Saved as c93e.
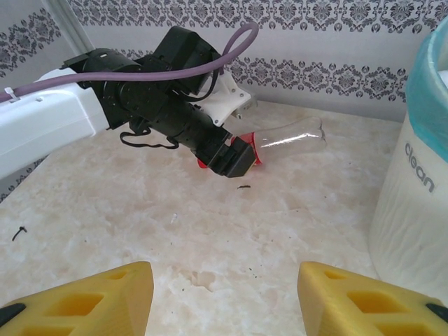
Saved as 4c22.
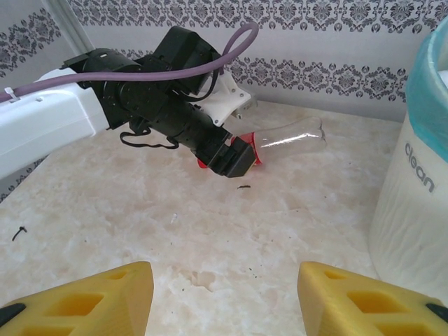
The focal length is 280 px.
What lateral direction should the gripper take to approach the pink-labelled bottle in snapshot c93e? right
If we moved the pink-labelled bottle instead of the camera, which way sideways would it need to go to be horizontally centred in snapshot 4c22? left
